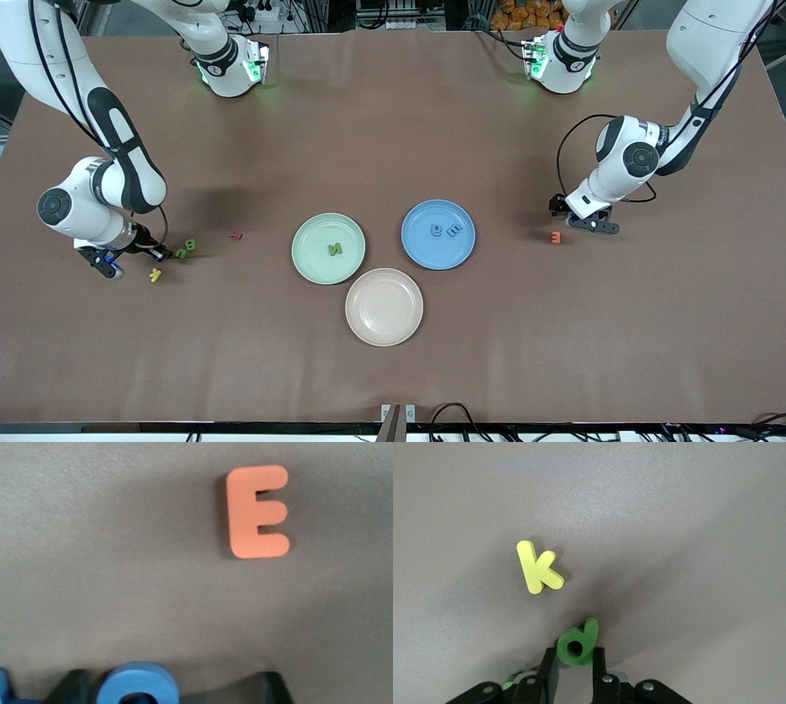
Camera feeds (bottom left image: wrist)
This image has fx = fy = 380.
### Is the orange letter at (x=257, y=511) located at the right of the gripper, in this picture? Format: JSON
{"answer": true}

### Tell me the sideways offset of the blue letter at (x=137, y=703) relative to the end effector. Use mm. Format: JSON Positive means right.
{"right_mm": -13}

